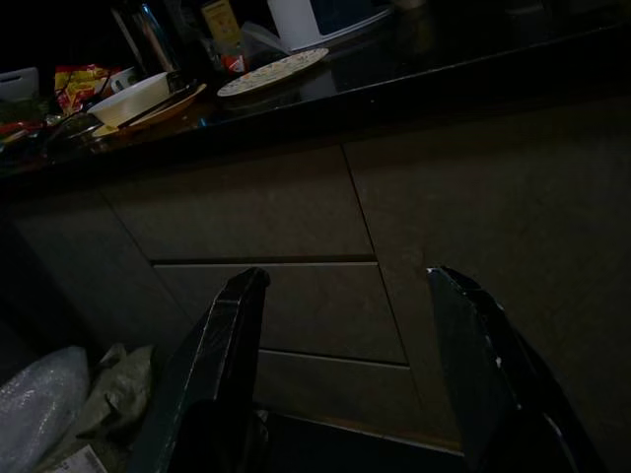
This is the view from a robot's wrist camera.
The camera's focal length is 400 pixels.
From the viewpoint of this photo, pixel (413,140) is 44.3 cm away.
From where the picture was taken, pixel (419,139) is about 44.0 cm away.
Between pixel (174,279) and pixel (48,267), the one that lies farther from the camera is pixel (48,267).
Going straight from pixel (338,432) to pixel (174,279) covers 52.7 cm.
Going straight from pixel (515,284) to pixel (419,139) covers 22.8 cm.
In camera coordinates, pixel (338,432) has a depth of 94.4 cm.
